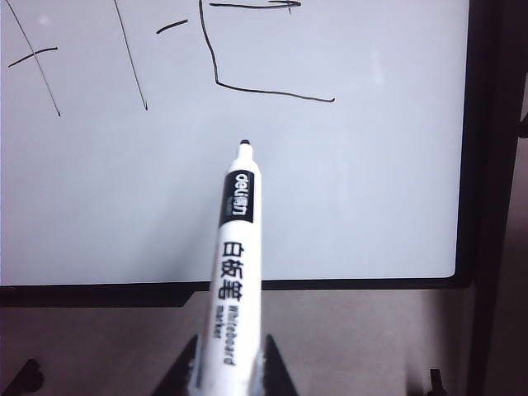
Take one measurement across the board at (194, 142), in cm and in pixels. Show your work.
True size ≈ 45.7 cm
Edge pixels: (6, 142), (461, 142)
Size in pixels = 461 − 6 = 455 px
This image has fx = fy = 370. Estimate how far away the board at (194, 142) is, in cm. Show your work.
Distance = focal length × true size ÷ size in pixels = 370 × 45.7 ÷ 455 = 37.2 cm
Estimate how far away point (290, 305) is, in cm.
130.7
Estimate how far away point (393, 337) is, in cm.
112.2
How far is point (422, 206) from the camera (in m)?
0.365
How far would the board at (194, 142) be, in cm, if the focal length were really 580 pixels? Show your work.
Distance = focal length × true size ÷ size in pixels = 580 × 45.7 ÷ 455 = 58.3 cm
